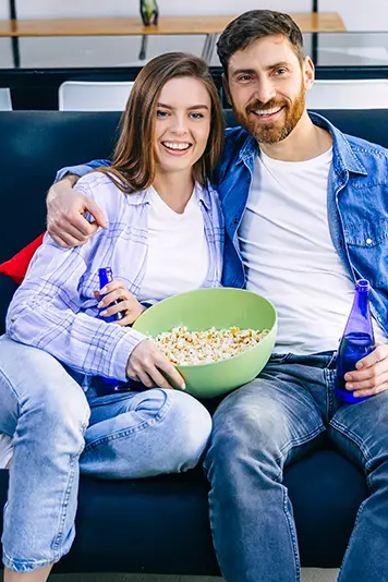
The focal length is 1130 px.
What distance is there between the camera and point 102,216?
214 centimetres

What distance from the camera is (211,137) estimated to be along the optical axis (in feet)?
7.47

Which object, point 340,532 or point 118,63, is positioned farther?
point 118,63

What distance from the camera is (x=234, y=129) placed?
7.82 ft

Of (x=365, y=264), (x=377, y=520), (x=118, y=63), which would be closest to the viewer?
(x=377, y=520)

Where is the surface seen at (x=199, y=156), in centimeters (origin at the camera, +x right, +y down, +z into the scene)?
(1, -27, 225)

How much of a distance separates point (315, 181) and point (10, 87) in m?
1.51

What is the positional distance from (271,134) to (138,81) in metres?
0.28

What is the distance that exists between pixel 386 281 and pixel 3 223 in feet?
2.77

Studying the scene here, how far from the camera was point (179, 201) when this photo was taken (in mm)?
2247

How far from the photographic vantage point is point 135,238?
86.0 inches

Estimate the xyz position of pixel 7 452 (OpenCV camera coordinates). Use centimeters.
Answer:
(-33, 29, 202)

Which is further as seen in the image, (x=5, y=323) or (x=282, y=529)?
(x=5, y=323)

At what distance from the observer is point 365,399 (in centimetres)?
200

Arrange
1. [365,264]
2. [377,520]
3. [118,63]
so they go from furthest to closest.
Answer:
[118,63], [365,264], [377,520]

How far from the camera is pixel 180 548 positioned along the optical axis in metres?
1.88

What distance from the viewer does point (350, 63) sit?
3.32 meters

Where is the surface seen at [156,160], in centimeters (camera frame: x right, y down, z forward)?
(-7, -25, 222)

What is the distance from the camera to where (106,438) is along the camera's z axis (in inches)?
75.3

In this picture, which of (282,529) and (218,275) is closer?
(282,529)

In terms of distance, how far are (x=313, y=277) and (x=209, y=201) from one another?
260mm

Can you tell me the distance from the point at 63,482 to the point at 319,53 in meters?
2.06

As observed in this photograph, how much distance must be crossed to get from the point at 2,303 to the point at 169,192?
18.7 inches
